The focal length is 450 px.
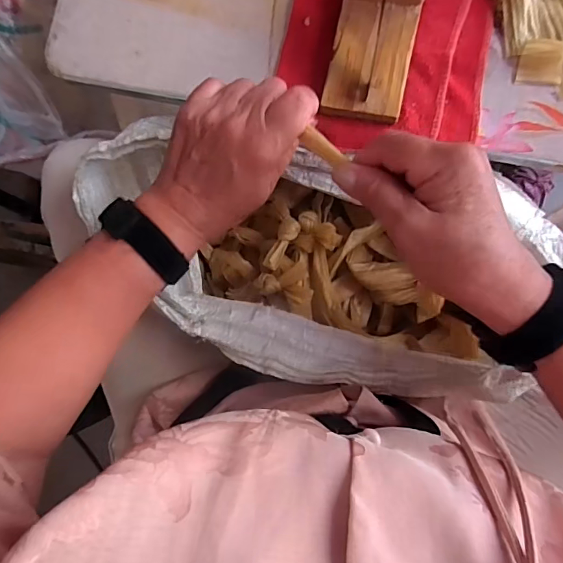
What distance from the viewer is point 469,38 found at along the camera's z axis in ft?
1.146

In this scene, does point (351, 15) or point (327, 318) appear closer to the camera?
point (351, 15)

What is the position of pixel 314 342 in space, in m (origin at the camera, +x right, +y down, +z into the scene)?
(0.027, 0.050, 0.365)

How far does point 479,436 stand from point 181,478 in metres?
0.315

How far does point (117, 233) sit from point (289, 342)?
0.511 ft

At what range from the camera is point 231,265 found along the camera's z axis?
435 millimetres

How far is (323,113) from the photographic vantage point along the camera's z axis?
35.9cm

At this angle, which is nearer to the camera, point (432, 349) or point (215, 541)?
point (215, 541)

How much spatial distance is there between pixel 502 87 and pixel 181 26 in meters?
0.268

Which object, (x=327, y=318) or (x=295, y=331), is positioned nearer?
(x=295, y=331)

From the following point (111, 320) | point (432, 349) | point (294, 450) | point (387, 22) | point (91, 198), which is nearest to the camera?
point (294, 450)

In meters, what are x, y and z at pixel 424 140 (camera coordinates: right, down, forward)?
(0.075, -0.074, 0.236)

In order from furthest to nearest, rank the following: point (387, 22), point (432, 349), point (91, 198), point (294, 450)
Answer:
point (432, 349) > point (91, 198) > point (387, 22) > point (294, 450)

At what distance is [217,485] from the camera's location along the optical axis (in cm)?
20.2

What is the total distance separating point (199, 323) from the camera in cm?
36.8

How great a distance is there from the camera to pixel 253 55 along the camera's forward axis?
0.379 metres

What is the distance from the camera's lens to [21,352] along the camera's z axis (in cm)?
26.9

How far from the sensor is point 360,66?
0.345m

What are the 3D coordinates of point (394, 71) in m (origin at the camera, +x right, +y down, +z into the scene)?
(0.086, -0.160, 0.341)

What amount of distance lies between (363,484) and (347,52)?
305 mm

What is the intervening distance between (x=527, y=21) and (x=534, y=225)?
154 mm

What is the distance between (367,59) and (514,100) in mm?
118

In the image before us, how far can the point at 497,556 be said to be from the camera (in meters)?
0.192
